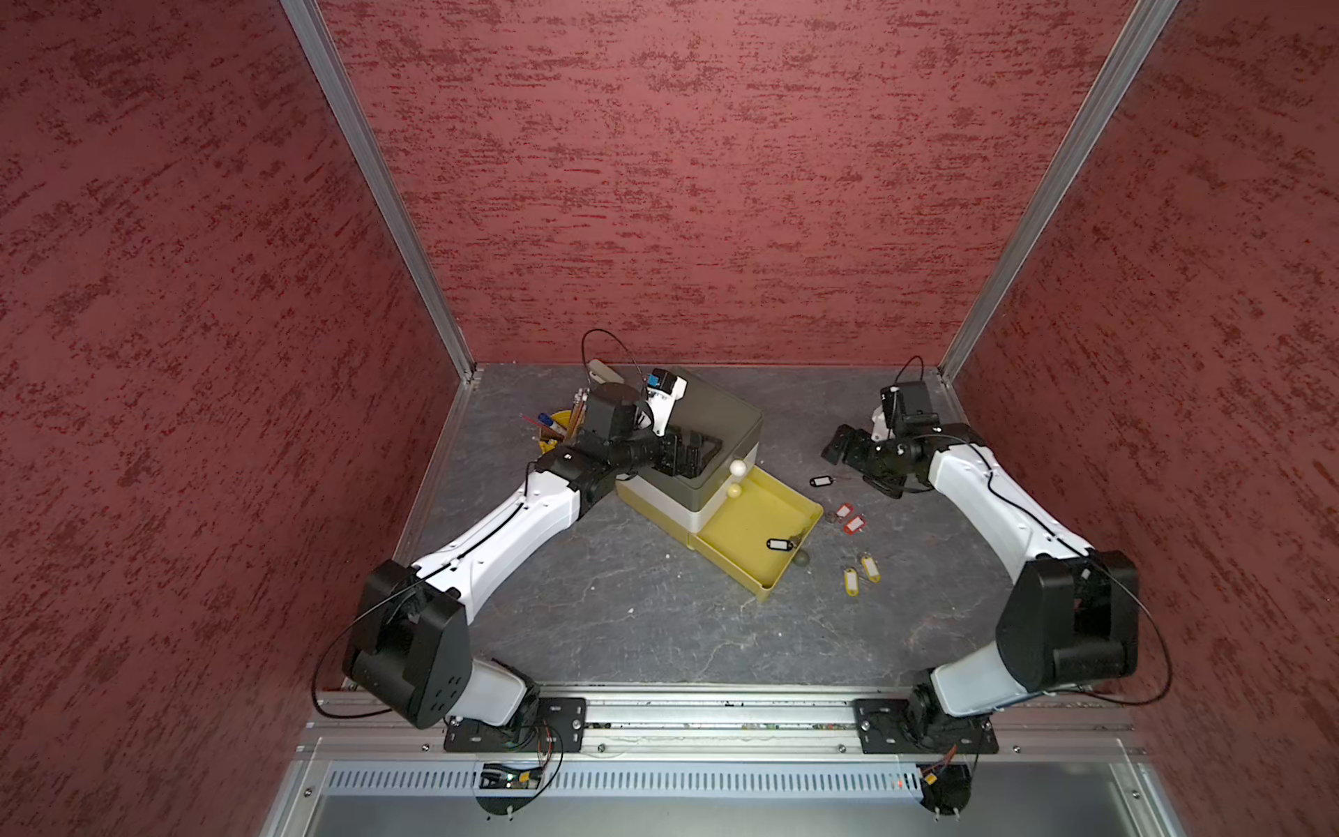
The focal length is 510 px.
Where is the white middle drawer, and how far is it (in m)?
(657, 494), 0.851 m
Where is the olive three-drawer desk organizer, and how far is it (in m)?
(682, 505), 0.829 m
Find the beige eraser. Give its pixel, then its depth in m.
(598, 370), 1.184 m
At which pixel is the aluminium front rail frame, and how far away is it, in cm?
(639, 743), 74.4 cm
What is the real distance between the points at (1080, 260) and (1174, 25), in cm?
32.2
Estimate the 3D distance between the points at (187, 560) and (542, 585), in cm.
47.0
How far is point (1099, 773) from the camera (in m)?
0.748
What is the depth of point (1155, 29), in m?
0.719
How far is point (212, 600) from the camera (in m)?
0.599
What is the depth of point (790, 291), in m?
1.101
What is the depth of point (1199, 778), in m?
0.664
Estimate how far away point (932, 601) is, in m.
0.885
